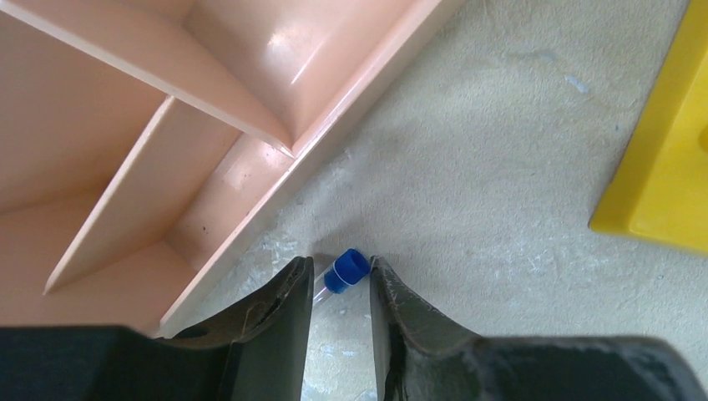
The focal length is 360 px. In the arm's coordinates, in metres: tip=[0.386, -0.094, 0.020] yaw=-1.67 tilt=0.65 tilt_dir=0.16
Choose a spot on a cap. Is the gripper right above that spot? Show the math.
Cap: at (350, 269)
Where the gripper would land: (340, 264)
Gap right in the image ≈ 0.006 m
Gap up in the image ≈ 0.001 m
Image right, in the arm's axes = (cos(yaw), sin(yaw)) = (cos(-1.67), sin(-1.67)) = (-0.099, -0.995)
Image up, in the arm's axes = (-sin(yaw), cos(yaw)) = (0.995, -0.099)
Move = gap right × image right + gap up × image up = 0.006 × (-0.099, -0.995) + 0.001 × (0.995, -0.099) = (0.000, -0.006) m
Target = tip + move = (0.386, -0.094) + (0.000, -0.006) = (0.386, -0.100) m
Distance to move = √(0.000² + (-0.006)²) = 0.006 m
Lined up (within 0.02 m)? 0.006 < 0.02, so yes
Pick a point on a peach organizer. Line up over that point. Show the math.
Peach organizer: at (183, 104)
Where the gripper would land: (340, 264)
Gap right in the image ≈ -0.026 m
Gap up in the image ≈ 0.061 m
Image right, in the arm's axes = (cos(yaw), sin(yaw)) = (cos(-1.67), sin(-1.67)) = (-0.099, -0.995)
Image up, in the arm's axes = (-sin(yaw), cos(yaw)) = (0.995, -0.099)
Move = gap right × image right + gap up × image up = -0.026 × (-0.099, -0.995) + 0.061 × (0.995, -0.099) = (0.063, 0.020) m
Target = tip + move = (0.386, -0.094) + (0.063, 0.020) = (0.449, -0.074) m
Distance to move = √(0.063² + 0.020²) = 0.066 m
Lined up before the move (within 0.02 m)? 0.066 ≥ 0.02, so no
